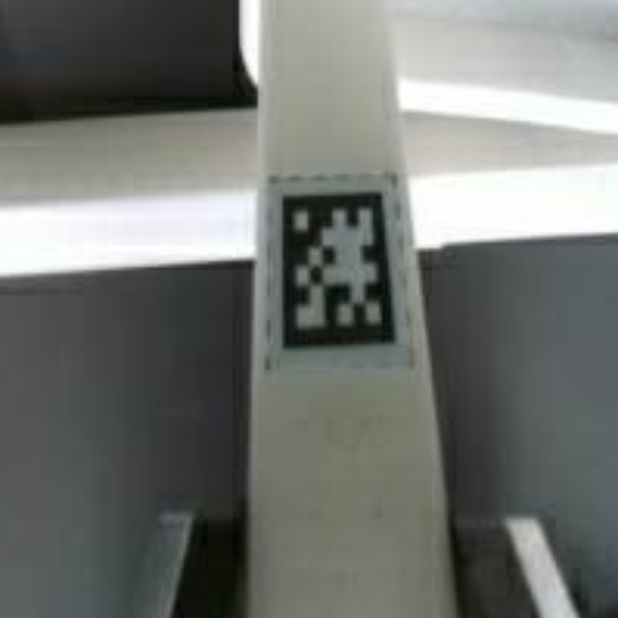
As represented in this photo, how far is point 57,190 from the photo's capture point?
18.8 cm

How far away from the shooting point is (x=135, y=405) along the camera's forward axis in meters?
0.29

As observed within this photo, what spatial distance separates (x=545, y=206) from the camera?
0.634 feet

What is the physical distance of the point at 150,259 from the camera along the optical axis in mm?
198

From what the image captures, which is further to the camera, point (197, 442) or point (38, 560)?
point (38, 560)

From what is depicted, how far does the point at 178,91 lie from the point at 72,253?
55mm

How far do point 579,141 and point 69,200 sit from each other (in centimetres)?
19.1

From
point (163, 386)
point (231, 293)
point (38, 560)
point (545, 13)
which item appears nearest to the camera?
point (545, 13)

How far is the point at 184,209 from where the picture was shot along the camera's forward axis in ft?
0.62

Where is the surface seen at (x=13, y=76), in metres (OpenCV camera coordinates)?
(-0.117, -0.052, 0.196)

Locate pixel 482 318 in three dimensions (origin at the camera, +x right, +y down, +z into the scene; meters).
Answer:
(0.094, 0.003, 0.264)

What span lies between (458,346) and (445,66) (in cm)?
10.6

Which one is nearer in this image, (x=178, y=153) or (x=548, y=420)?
(x=178, y=153)

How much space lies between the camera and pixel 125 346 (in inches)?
10.49

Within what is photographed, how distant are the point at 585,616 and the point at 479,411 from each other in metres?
0.22

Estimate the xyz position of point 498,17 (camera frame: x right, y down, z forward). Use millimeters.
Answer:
(73, -63, 187)

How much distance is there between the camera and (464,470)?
1.078 ft

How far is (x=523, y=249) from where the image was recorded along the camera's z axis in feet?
0.80

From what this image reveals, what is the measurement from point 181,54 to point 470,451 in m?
0.23

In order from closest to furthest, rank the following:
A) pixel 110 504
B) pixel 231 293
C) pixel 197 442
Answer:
pixel 231 293
pixel 197 442
pixel 110 504

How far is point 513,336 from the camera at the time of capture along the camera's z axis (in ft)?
0.89

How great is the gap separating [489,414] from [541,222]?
0.398 feet

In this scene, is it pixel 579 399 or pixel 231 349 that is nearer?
pixel 231 349
